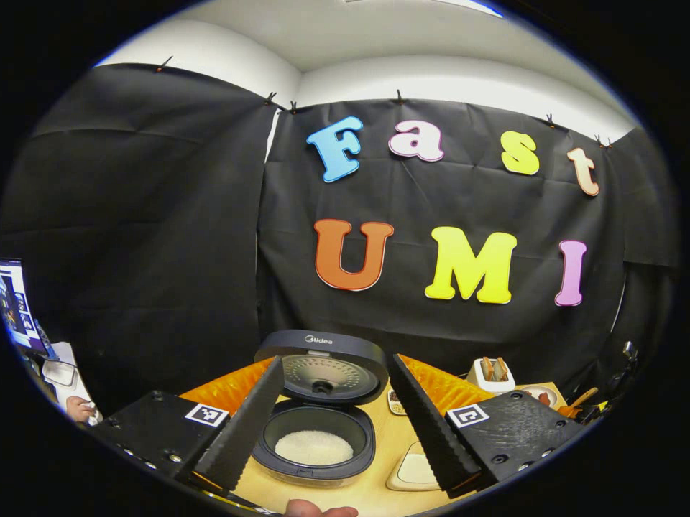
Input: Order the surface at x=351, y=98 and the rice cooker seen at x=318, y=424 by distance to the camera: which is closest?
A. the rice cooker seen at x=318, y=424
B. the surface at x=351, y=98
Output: A
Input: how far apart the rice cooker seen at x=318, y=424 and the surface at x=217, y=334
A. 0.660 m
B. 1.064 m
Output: A
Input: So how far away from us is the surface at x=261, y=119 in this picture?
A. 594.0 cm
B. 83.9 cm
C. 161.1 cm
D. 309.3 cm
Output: B
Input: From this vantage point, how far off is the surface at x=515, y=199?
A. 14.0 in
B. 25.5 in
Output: B
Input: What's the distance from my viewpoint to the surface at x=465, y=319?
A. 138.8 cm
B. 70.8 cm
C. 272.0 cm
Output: B
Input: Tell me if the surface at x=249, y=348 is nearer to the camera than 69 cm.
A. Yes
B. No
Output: B
